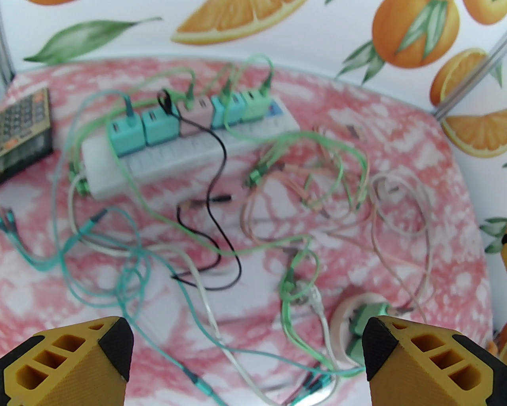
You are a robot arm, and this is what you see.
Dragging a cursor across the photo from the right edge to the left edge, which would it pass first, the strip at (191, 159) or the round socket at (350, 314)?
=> the round socket
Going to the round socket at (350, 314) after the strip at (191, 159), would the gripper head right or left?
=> right
